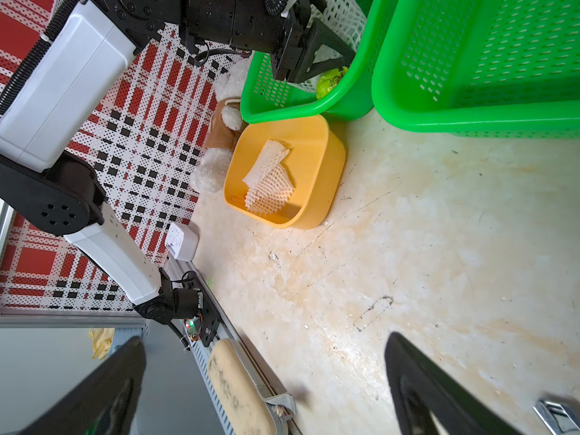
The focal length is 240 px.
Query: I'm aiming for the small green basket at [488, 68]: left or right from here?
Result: right
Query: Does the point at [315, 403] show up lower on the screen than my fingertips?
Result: yes
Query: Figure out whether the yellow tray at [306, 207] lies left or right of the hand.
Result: right
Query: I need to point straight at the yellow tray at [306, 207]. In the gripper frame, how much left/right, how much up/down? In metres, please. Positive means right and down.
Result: 0.060, 0.049
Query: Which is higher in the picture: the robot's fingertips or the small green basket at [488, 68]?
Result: the small green basket at [488, 68]
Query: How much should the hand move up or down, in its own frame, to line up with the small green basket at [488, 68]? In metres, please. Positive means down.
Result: -0.101
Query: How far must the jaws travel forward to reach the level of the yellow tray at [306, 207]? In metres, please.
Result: 0.230
